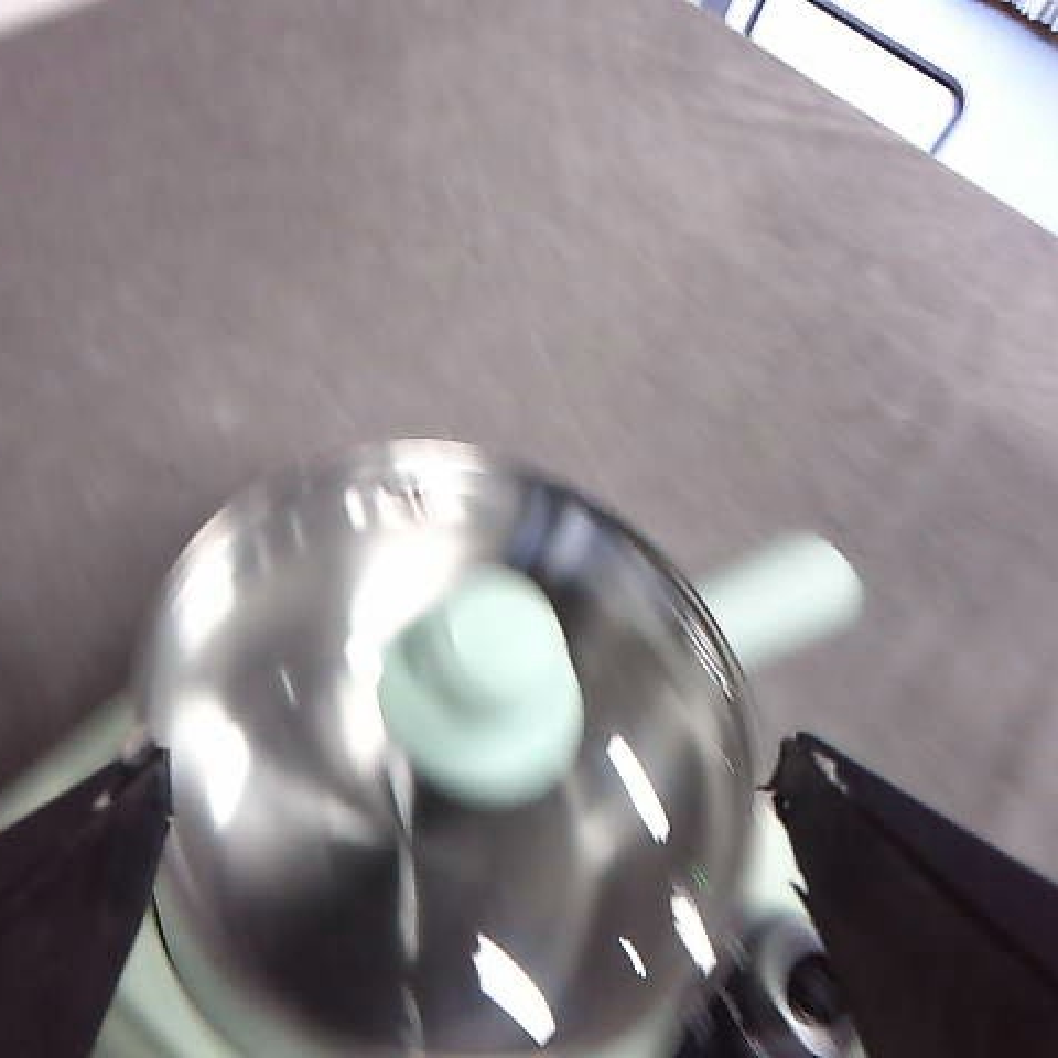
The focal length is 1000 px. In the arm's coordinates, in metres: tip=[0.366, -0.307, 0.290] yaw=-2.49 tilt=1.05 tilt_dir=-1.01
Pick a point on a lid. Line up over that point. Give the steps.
Lid: pixel (444, 704)
Spot straight below the gripper: (397, 1013)
Offset right in the picture ≈ 0.004 m
Offset up in the picture ≈ 0.057 m
Picture right, in the arm's axes = (cos(yaw), sin(yaw)) = (cos(-2.49), sin(-2.49)) = (-0.795, -0.606)
Picture up, in the arm's axes = (-sin(yaw), cos(yaw)) = (0.606, -0.795)
Move = offset right × picture right + offset up × picture up = 0.004 × (-0.795, -0.606) + 0.057 × (0.606, -0.795) = (0.031, -0.048) m
New position = tip + move = (0.366, -0.307) + (0.031, -0.048) = (0.397, -0.355) m
Length of the move = √(0.031² + (-0.048)²) = 0.057 m
Lined up to begin with (within 0.02 m)? 0.057 ≥ 0.02, so no
